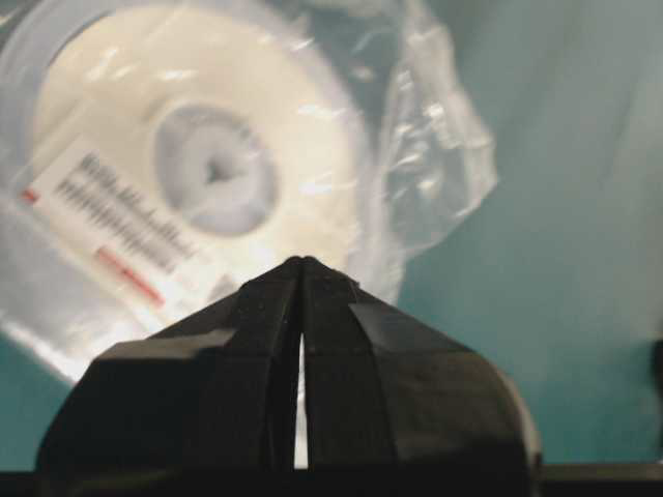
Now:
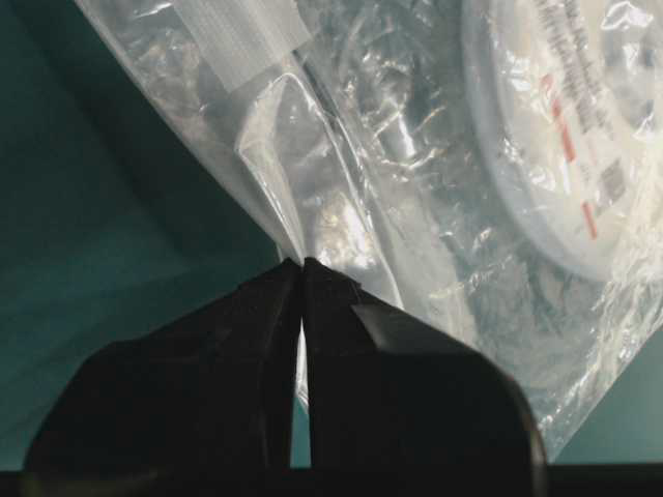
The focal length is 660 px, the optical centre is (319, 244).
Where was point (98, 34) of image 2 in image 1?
out of view
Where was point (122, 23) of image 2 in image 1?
out of view
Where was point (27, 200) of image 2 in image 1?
out of view
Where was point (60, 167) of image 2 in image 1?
out of view
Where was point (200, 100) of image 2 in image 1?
out of view
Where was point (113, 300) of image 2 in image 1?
out of view
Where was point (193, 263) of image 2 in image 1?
out of view
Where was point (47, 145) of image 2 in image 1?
out of view
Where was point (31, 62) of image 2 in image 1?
out of view
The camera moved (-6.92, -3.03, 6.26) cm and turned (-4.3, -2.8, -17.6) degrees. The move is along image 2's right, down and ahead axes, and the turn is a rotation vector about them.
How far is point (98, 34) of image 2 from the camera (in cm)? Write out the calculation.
Same point in image 1: out of view, so can't triangulate
Depth by eye ≈ 15.6 cm
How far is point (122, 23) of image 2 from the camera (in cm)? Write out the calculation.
Same point in image 1: out of view, so can't triangulate
Depth by eye ≈ 15.7 cm
